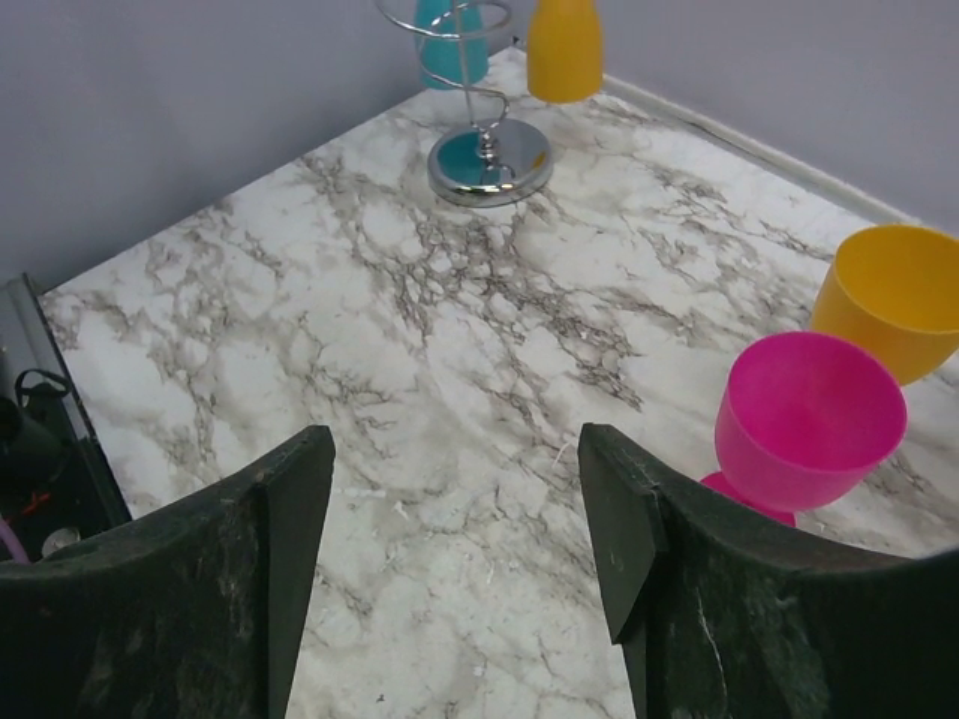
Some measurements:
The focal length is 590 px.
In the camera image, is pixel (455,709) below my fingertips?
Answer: Yes.
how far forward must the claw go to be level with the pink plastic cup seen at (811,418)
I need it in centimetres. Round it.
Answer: Approx. 11 centimetres.
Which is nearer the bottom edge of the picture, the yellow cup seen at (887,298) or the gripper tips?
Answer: The gripper tips are closer to the bottom edge than the yellow cup seen at (887,298).
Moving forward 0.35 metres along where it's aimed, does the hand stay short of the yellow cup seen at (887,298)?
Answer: No
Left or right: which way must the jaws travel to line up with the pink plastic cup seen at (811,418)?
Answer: Right for the pink plastic cup seen at (811,418).
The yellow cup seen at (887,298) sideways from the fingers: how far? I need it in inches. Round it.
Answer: Just about 10 inches to the right.
